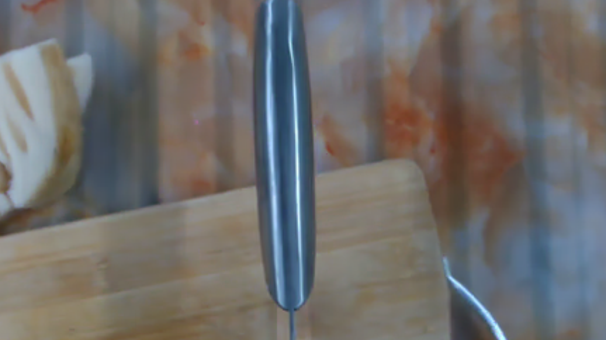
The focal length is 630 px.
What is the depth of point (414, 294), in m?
0.308
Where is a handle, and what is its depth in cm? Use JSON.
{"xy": [286, 177], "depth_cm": 16.4}
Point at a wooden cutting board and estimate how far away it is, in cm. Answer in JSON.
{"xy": [23, 332], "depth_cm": 31.5}
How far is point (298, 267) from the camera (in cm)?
16.7
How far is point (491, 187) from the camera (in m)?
0.327
